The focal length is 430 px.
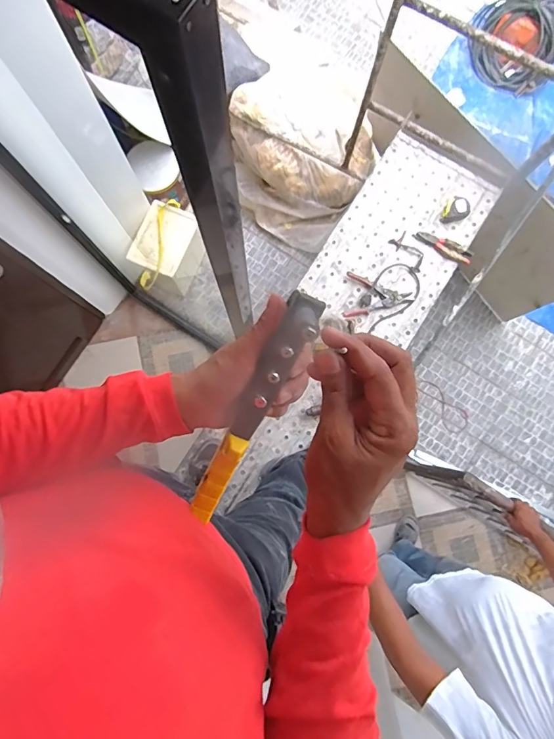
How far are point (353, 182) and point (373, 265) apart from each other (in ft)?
2.944

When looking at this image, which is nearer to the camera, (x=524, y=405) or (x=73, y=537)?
(x=73, y=537)

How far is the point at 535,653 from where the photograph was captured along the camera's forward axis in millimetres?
938

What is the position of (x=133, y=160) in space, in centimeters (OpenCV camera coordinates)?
(-71.9, -104.8, 217.4)

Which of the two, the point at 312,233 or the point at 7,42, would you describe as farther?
the point at 312,233

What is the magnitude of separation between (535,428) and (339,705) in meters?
2.491

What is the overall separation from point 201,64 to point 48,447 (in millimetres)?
336

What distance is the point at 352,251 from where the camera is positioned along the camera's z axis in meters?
1.492

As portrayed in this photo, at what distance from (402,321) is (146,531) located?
1.282 metres

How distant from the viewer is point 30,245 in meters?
1.799

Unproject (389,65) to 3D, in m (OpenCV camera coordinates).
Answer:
(0.450, -1.214, 1.734)

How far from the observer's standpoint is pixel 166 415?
0.377 m

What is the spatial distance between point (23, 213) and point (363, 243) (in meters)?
1.292

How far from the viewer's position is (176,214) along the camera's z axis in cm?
208.5

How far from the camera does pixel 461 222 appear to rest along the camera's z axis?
4.857ft

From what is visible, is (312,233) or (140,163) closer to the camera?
(140,163)

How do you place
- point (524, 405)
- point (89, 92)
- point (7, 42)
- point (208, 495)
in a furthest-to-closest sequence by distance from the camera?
point (524, 405) > point (89, 92) > point (7, 42) > point (208, 495)

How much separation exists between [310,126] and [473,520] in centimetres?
217.0

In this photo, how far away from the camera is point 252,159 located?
219.8cm

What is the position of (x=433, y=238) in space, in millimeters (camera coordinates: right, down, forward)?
(539, -451, 1493)

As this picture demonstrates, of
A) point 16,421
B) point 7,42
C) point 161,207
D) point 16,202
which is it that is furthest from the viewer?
point 161,207

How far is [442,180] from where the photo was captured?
153.4 cm

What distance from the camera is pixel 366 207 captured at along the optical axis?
4.985 feet
